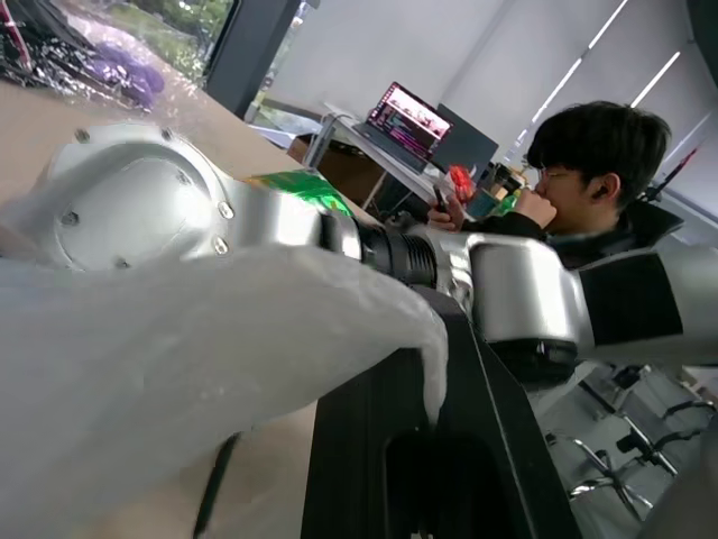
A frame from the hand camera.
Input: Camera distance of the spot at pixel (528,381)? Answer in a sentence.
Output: The spot at pixel (528,381) sits about 21.0 centimetres away.
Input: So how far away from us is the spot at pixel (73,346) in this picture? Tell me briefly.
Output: Estimated at 10.1 centimetres.
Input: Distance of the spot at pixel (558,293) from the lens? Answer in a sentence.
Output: The spot at pixel (558,293) sits about 22.0 centimetres away.
